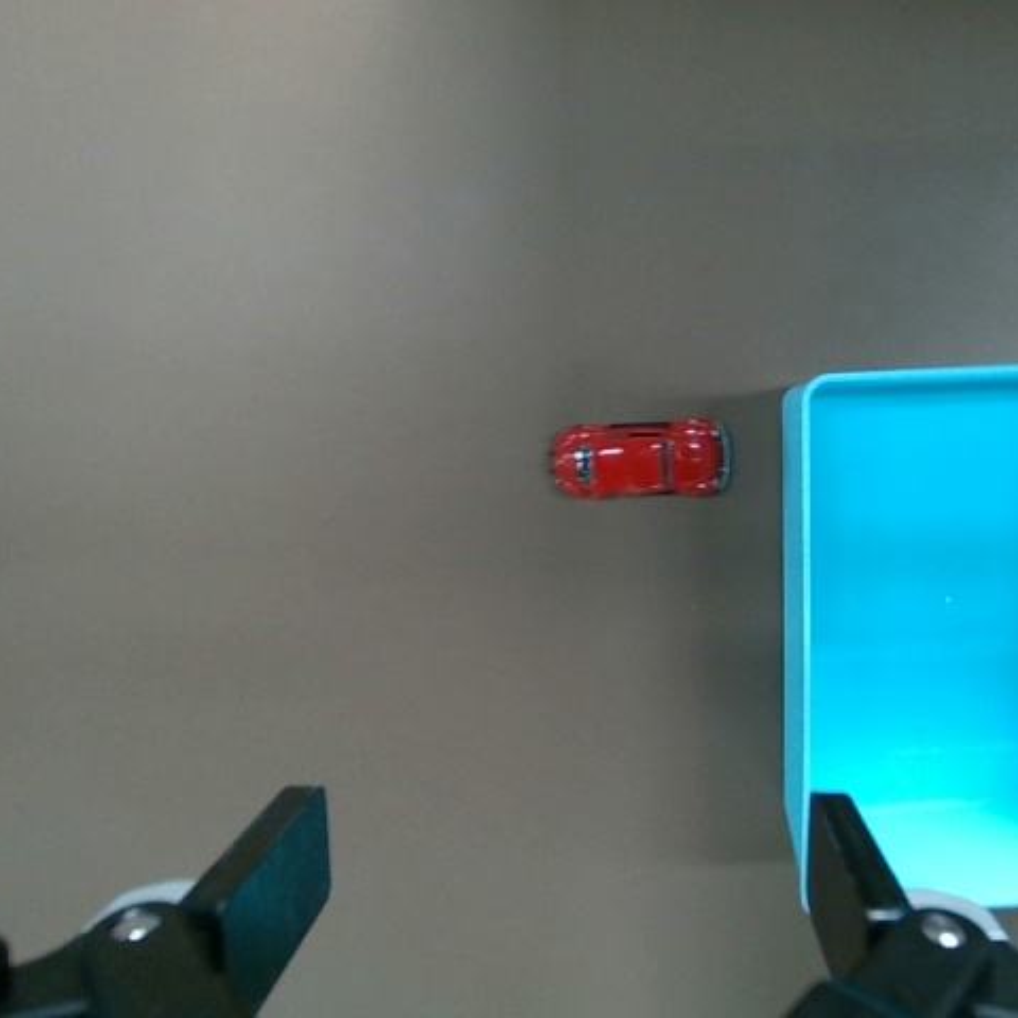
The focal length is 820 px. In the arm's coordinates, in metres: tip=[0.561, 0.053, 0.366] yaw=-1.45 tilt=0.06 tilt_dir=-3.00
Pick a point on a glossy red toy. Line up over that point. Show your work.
Glossy red toy: at (673, 457)
Where the gripper would land: (605, 506)
Error right in the image ≈ 0.041 m
Error up in the image ≈ 0.032 m
Image right, in the arm's axes = (cos(yaw), sin(yaw)) = (cos(-1.45), sin(-1.45)) = (0.121, -0.993)
Image up, in the arm's axes = (-sin(yaw), cos(yaw)) = (0.993, 0.121)
Move = error right × image right + error up × image up = 0.041 × (0.121, -0.993) + 0.032 × (0.993, 0.121) = (0.037, -0.037) m
New position = tip + move = (0.561, 0.053) + (0.037, -0.037) = (0.598, 0.016) m
Length of the move = √(0.037² + (-0.037)²) = 0.052 m
Already lined up (within 0.02 m)? 0.052 ≥ 0.02, so no
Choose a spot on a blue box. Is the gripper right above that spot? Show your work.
Blue box: at (1012, 535)
Where the gripper would land: (605, 506)
Error right in the image ≈ 0.259 m
Error up in the image ≈ -0.020 m
Image right, in the arm's axes = (cos(yaw), sin(yaw)) = (cos(-1.45), sin(-1.45)) = (0.121, -0.993)
Image up, in the arm's axes = (-sin(yaw), cos(yaw)) = (0.993, 0.121)
Move = error right × image right + error up × image up = 0.259 × (0.121, -0.993) + (-0.020) × (0.993, 0.121) = (0.011, -0.260) m
New position = tip + move = (0.561, 0.053) + (0.011, -0.260) = (0.572, -0.207) m
Length of the move = √(0.011² + (-0.260)²) = 0.260 m
Lined up (within 0.02 m)? 0.260 ≥ 0.02, so no
